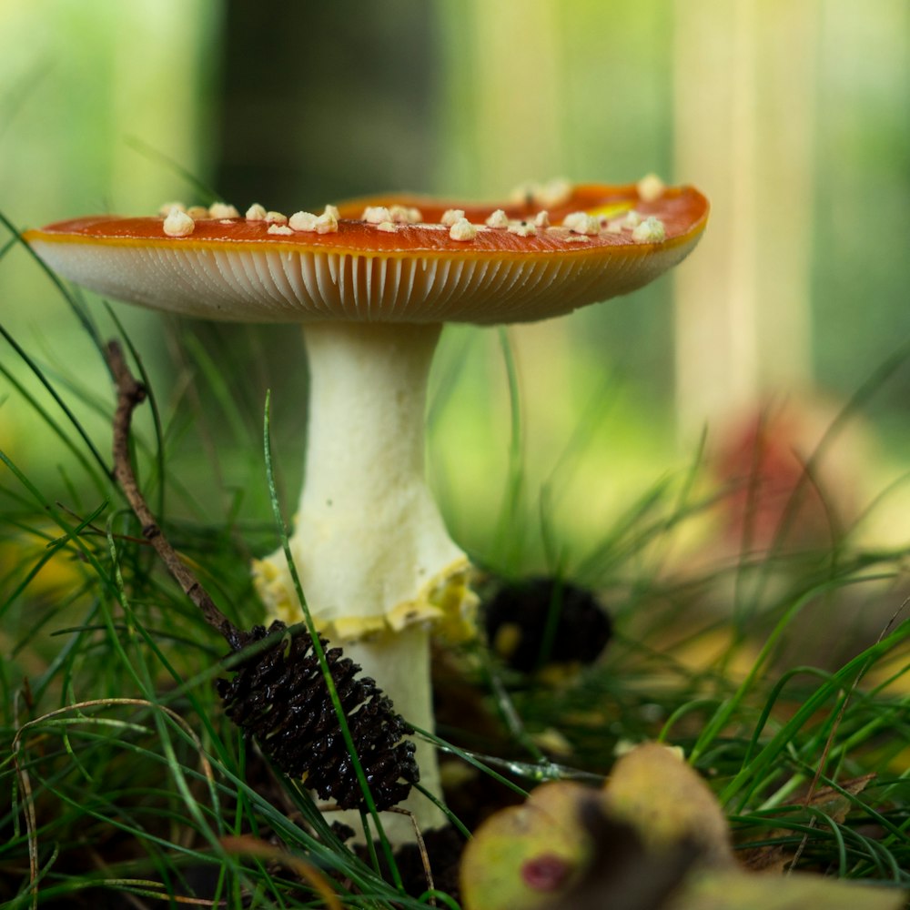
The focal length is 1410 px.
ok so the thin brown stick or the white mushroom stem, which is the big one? white mushroom stem
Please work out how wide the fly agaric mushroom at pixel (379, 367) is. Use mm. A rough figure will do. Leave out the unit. 65
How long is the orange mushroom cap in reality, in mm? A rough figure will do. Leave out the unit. 61
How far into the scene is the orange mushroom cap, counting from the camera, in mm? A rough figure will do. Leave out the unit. 128
